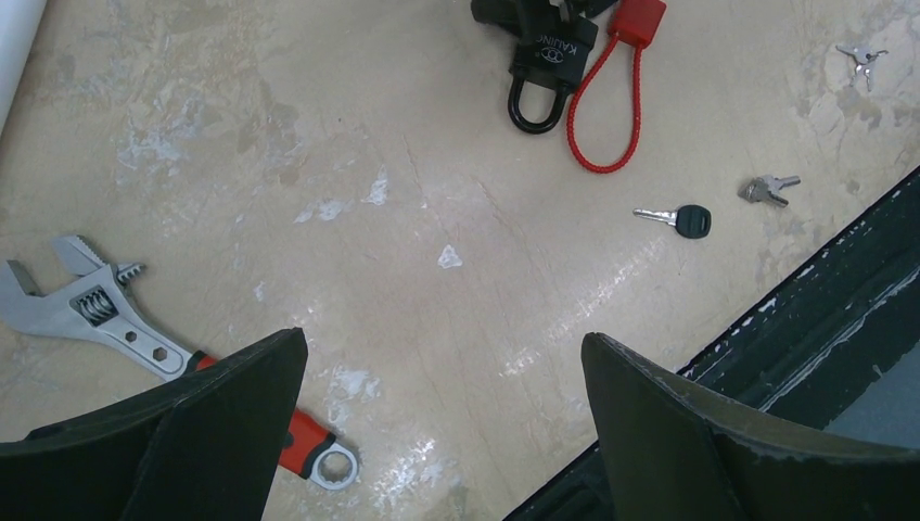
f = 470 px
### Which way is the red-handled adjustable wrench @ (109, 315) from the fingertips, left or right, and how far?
Left: 22.0 centimetres

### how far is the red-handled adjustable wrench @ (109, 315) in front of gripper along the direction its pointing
9.1 centimetres

